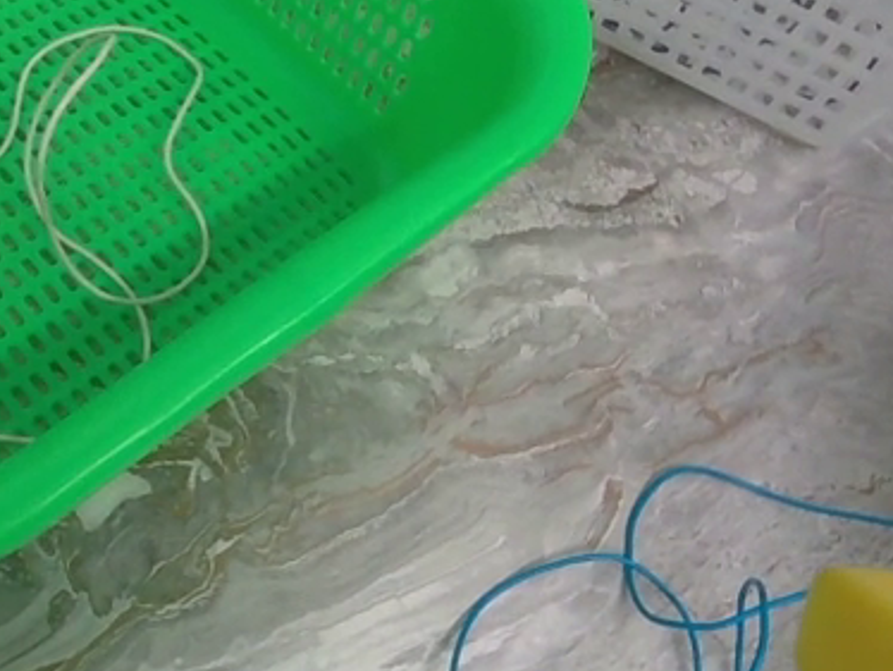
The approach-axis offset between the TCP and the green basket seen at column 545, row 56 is 17.5 centimeters.
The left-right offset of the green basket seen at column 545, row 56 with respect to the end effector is 5.6 centimeters to the right.
